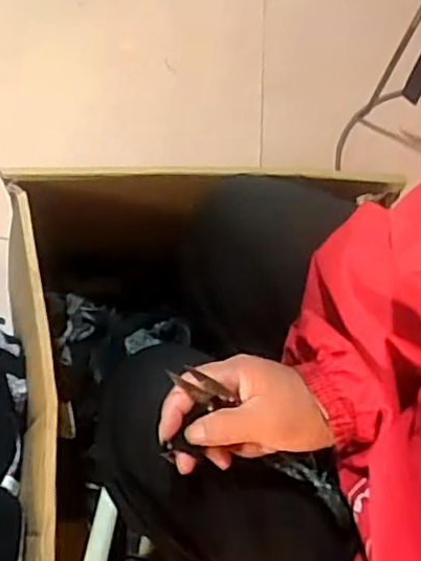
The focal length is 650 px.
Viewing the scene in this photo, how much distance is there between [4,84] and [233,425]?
3.810ft

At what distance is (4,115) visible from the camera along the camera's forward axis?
145.0cm

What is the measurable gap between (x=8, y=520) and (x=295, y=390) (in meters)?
0.340

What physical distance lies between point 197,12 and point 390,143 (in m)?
0.518

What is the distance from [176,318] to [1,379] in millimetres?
255

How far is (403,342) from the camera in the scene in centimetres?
47.4

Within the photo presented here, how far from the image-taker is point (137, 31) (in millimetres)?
1342

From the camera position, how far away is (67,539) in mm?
829

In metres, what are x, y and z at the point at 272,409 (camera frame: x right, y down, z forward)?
(0.041, 0.088, 0.476)

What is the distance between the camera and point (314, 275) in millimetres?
556

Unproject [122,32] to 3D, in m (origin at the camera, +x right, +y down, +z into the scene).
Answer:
(-0.188, -0.530, 1.335)

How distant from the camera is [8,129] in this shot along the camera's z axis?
147.4cm

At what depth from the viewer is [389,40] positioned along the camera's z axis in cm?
135.0

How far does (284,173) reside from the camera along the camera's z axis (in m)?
0.725

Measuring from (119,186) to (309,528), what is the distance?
1.255 ft

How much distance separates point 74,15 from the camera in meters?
1.273

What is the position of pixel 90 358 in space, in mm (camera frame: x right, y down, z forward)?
(-153, 98, 834)

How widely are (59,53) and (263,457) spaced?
1122 mm
